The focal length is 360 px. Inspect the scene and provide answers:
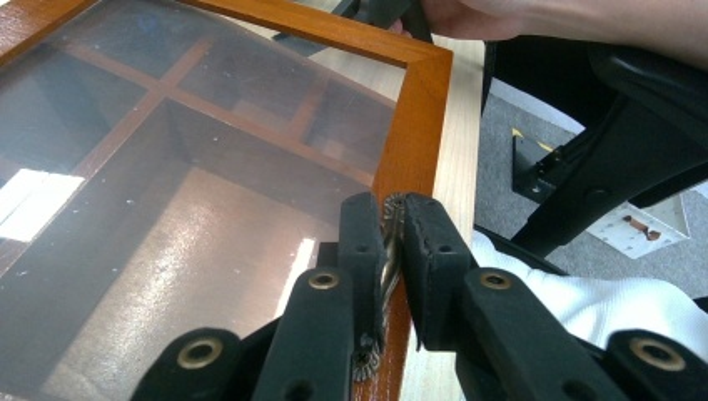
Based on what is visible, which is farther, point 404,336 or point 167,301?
point 167,301

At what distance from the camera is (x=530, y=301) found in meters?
0.066

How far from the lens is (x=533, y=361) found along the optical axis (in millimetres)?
53

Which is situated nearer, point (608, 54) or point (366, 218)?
point (366, 218)

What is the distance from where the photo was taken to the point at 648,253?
1.570 meters

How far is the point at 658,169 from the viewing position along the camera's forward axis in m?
0.371

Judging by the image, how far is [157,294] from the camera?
0.138 meters

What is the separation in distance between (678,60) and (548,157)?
132.7 centimetres

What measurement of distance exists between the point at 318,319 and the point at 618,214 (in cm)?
164.7

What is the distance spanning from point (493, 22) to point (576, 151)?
1.324m

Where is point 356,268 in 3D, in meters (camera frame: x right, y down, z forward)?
(0.000, 0.015, 0.079)

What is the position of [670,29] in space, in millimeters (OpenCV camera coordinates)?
(241, -131, 275)

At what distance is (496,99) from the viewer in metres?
1.769

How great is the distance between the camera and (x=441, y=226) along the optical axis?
0.291 feet

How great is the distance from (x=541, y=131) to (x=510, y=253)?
1538 mm

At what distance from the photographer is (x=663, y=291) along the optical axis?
0.334 meters
